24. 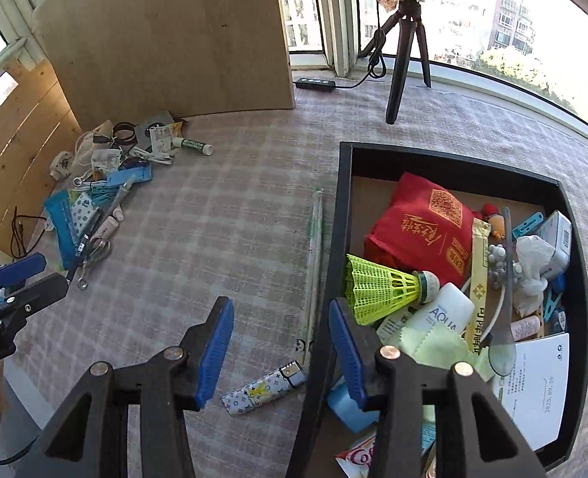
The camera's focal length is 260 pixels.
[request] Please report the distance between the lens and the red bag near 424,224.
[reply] about 207 mm
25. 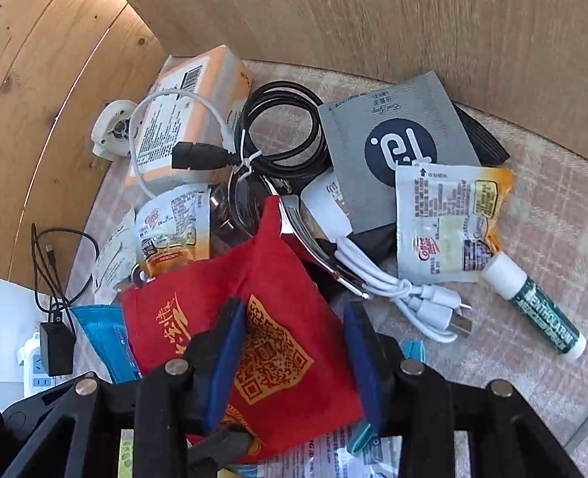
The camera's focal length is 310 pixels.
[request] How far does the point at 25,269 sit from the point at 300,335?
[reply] about 395 mm
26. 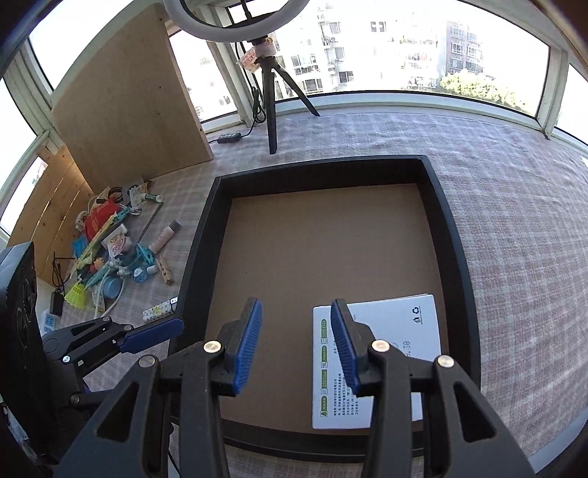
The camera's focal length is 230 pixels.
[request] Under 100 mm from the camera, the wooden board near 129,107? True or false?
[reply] false
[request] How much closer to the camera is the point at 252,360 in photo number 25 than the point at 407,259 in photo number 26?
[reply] 137 mm
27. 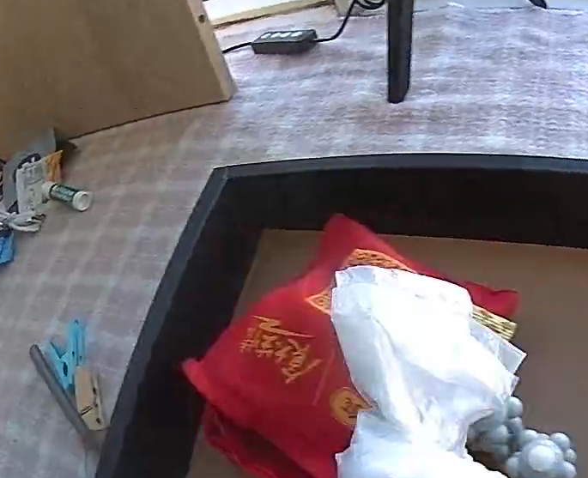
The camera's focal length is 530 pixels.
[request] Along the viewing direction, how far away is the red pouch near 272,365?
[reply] about 202 mm
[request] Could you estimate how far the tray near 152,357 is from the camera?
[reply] about 235 mm
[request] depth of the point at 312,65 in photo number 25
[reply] about 202 mm
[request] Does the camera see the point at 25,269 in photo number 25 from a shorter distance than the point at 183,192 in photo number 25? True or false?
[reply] false
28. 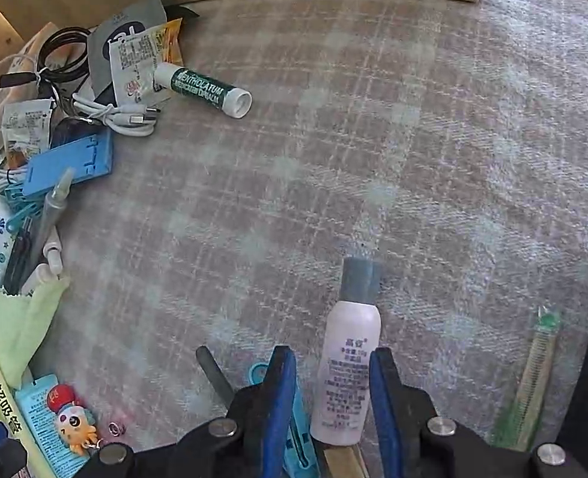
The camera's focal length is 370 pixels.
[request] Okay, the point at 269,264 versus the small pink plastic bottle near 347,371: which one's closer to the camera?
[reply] the small pink plastic bottle near 347,371
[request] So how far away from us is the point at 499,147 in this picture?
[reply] about 138 mm
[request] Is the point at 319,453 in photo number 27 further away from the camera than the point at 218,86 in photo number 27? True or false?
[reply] false
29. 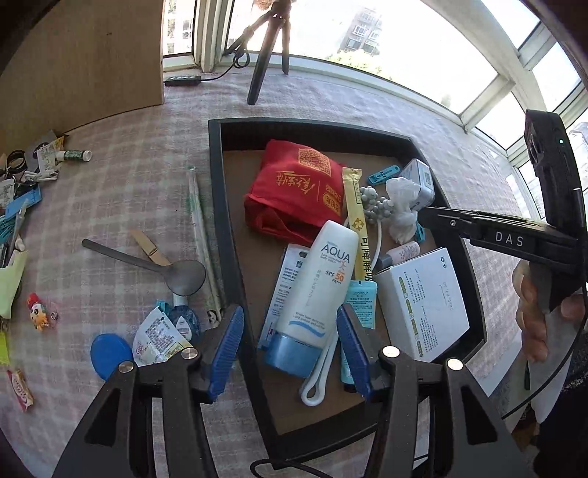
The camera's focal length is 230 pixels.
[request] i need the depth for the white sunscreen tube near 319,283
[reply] about 184 mm
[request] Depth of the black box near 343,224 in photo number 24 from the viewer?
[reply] about 219 mm
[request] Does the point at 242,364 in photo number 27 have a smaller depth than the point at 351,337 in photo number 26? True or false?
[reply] false
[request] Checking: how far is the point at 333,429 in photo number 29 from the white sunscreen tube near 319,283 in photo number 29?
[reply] about 143 mm
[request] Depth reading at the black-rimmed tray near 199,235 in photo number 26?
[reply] about 278 mm
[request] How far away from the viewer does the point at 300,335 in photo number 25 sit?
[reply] about 103 mm
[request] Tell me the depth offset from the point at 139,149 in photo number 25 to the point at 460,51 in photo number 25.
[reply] about -94 mm
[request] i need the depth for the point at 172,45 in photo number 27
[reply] about 403 mm
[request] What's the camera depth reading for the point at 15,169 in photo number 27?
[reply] about 511 mm
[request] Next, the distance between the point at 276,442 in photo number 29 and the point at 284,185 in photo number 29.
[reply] about 221 mm
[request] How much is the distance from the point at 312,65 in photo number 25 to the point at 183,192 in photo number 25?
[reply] about 130 mm
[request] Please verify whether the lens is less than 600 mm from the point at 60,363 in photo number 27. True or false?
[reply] true
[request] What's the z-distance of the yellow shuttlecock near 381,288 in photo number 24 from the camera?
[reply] about 176 mm
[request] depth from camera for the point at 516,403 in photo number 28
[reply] about 112 mm
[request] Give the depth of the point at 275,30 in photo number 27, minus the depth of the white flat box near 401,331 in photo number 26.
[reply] 294 mm
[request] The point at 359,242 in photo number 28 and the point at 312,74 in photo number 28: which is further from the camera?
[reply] the point at 312,74 in photo number 28
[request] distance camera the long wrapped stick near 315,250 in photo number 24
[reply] about 261 mm
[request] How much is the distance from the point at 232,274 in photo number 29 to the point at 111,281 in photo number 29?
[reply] about 138 mm
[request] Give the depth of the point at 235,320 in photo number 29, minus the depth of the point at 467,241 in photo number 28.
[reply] -35 mm
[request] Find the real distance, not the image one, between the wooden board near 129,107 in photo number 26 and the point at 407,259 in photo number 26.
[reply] about 614 mm
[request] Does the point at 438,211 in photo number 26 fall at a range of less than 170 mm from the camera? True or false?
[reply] false
